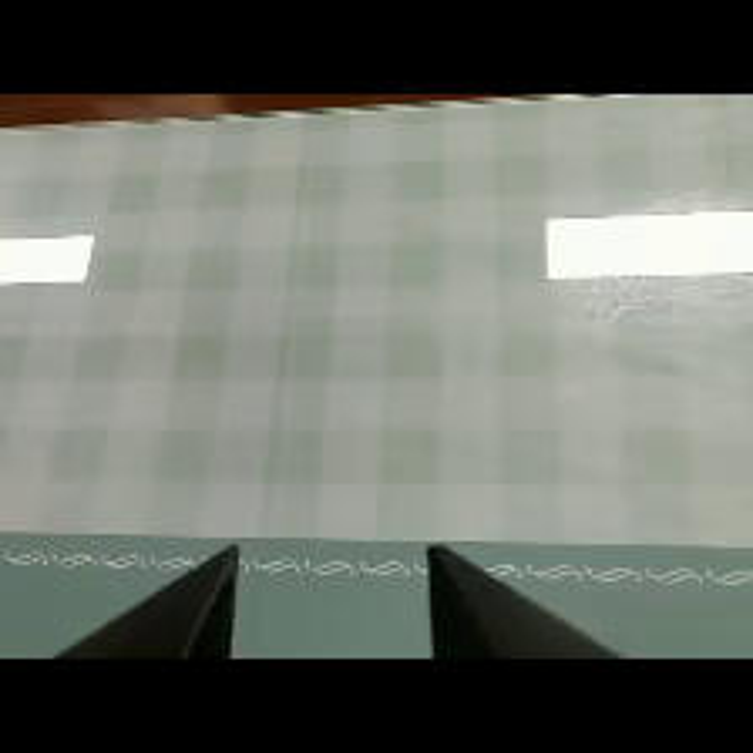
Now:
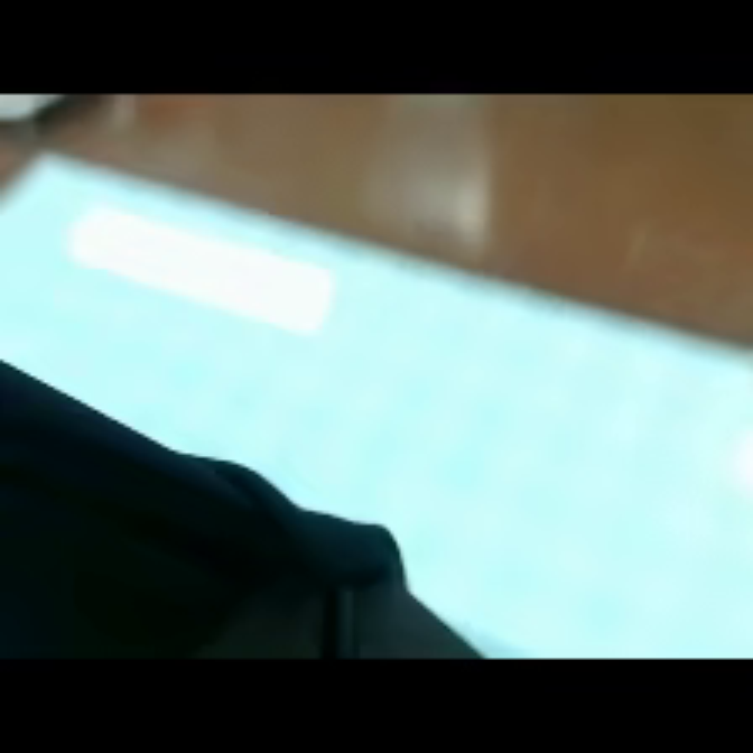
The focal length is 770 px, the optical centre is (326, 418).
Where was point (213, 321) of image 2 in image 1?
out of view
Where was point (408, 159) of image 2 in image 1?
out of view
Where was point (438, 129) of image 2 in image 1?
out of view
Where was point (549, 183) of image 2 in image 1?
out of view
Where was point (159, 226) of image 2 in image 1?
out of view
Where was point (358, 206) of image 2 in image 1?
out of view
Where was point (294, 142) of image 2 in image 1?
out of view
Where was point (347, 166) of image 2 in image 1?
out of view
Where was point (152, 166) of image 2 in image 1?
out of view
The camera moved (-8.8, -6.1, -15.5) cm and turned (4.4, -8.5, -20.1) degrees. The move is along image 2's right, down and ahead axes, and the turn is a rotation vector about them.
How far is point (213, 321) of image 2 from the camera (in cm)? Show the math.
Match in image 1: out of view, so can't triangulate
Depth by eye ~ 75.4 cm
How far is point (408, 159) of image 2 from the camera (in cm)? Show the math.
Match in image 1: out of view, so can't triangulate
Depth by eye ~ 88.1 cm
